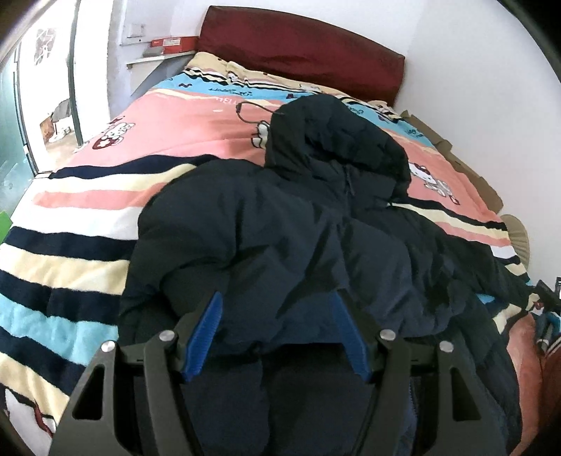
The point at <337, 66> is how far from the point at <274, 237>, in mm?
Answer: About 1487 mm
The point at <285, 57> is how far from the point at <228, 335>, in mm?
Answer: About 1493 mm
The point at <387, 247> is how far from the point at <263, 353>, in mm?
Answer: About 172 mm
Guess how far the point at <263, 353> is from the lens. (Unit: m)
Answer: About 0.150 m
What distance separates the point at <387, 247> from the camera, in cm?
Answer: About 22.1 cm
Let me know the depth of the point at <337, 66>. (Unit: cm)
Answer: About 106.1 cm
